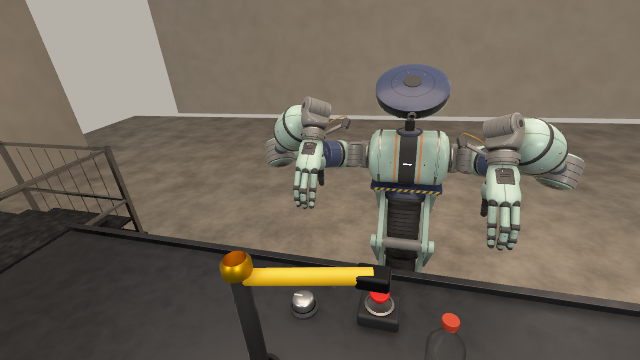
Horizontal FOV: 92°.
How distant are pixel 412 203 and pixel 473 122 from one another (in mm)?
4538

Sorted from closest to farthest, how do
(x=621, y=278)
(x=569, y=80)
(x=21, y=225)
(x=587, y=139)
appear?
(x=621, y=278), (x=21, y=225), (x=587, y=139), (x=569, y=80)

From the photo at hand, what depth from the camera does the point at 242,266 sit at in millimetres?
605

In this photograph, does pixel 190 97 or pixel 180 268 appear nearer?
pixel 180 268

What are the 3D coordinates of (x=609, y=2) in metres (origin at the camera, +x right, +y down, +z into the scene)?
(3.989, -2.446, 4.254)

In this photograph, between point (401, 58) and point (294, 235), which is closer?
point (294, 235)

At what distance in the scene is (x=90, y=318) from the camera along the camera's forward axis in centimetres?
98.8

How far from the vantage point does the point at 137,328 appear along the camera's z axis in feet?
3.095

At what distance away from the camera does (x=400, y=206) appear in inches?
53.17

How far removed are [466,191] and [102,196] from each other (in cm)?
331.7

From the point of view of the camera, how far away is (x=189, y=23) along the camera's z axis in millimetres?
6008

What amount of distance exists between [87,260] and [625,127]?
6.370 meters

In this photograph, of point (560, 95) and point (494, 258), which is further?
point (560, 95)

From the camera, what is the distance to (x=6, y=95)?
368.2cm

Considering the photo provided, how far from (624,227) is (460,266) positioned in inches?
59.17

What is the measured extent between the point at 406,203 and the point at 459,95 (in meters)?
4.709

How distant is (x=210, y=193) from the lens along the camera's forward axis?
137.55 inches

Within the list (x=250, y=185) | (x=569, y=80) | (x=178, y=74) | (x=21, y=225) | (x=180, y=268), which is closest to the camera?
(x=180, y=268)

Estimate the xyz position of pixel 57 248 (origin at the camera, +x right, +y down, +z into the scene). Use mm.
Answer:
(-1133, 296, 1333)

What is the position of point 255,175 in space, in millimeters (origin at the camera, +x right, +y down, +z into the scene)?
(-802, -56, 3840)

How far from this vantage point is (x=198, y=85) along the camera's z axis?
6.576 metres

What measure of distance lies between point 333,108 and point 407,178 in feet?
16.353

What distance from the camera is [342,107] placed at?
19.507 ft
